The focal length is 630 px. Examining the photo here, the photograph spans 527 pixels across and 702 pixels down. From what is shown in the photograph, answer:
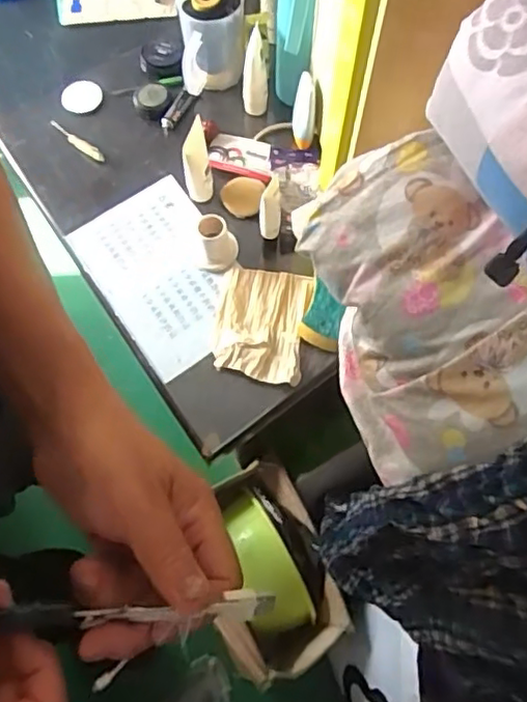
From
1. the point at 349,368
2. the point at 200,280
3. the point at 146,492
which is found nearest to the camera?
the point at 146,492

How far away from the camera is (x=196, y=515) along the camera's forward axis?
1.165ft

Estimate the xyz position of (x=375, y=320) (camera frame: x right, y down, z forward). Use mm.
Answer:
(74, -22, 420)

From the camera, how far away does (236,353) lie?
2.166 ft

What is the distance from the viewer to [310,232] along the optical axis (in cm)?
44.5

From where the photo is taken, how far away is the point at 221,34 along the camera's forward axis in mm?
738

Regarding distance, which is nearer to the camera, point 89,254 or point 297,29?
point 297,29

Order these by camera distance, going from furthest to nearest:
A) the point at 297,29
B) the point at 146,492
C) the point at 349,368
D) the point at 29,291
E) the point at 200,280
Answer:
1. the point at 200,280
2. the point at 297,29
3. the point at 349,368
4. the point at 29,291
5. the point at 146,492

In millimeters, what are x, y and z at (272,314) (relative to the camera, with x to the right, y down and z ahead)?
(9, -43, 684)

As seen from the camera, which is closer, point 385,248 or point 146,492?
point 146,492

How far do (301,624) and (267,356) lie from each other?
72.2 centimetres

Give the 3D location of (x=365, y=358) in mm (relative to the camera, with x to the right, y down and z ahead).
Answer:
(72, 2, 451)

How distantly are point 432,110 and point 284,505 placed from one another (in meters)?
0.93

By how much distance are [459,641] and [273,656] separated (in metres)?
0.84

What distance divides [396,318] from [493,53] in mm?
180

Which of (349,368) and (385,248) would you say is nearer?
(385,248)

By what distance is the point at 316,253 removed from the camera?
443 mm

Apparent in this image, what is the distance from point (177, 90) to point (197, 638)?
3.290ft

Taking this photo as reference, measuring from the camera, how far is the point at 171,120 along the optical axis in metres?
0.76

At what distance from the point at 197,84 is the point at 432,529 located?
0.58 meters

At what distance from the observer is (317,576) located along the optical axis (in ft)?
3.68

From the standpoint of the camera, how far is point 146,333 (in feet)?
2.26

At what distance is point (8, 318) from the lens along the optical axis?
37.9cm
